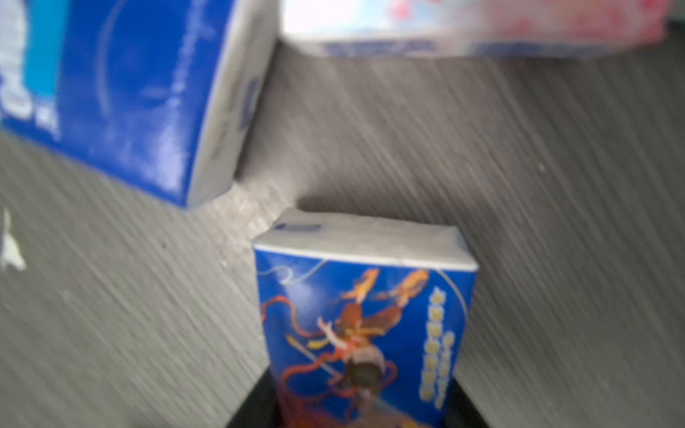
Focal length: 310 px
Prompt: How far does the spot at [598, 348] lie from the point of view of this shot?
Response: 3.7 inches

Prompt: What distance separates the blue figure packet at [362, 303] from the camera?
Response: 2.4 inches

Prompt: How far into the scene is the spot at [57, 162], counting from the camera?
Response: 4.1 inches

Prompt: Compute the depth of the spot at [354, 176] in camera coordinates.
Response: 3.6 inches

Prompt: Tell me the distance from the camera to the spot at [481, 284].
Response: 3.7 inches

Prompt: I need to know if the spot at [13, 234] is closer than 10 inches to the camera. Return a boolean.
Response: true

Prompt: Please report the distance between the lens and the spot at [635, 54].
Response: 2.9 inches

